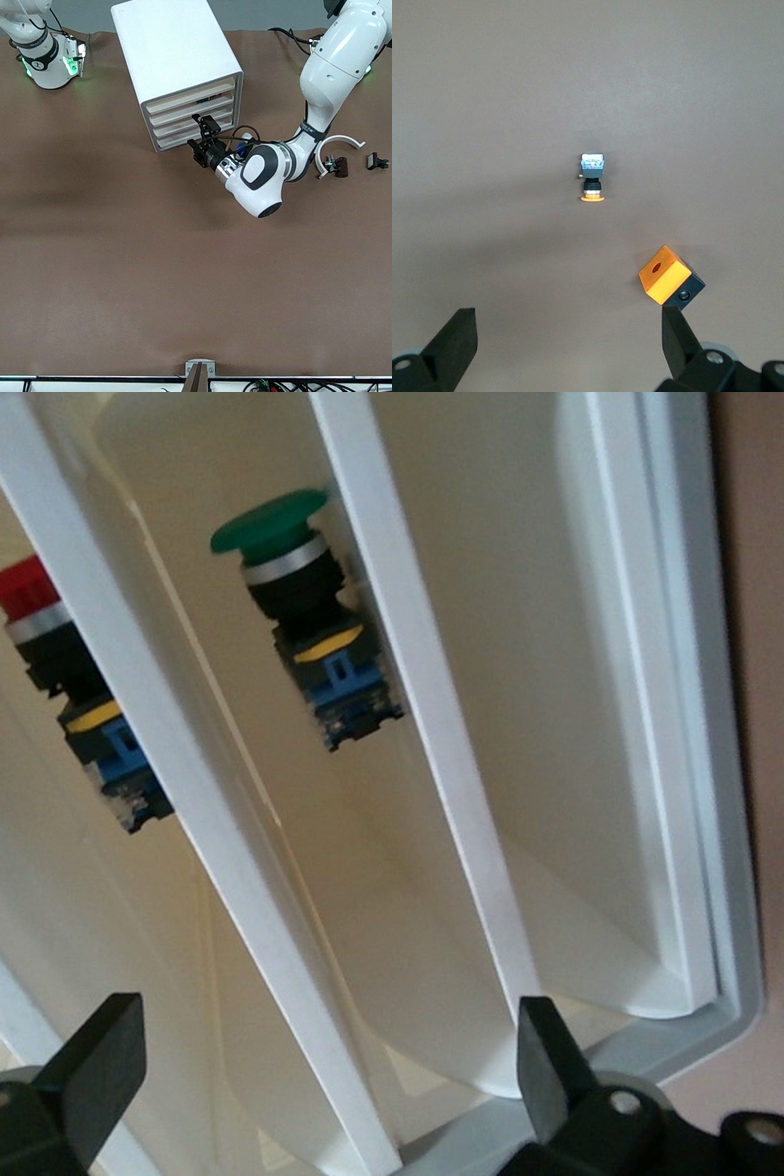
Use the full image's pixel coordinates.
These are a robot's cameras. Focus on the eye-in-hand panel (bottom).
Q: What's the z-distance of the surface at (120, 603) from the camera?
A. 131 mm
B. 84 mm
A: A
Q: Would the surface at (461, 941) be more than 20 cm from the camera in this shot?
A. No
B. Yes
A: B
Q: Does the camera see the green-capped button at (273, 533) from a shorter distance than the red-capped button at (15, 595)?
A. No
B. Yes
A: A
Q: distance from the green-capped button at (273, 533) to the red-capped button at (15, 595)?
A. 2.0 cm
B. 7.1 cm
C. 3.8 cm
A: B
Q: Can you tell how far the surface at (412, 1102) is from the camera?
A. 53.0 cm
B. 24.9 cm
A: B
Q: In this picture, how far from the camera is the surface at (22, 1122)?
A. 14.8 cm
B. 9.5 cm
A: B
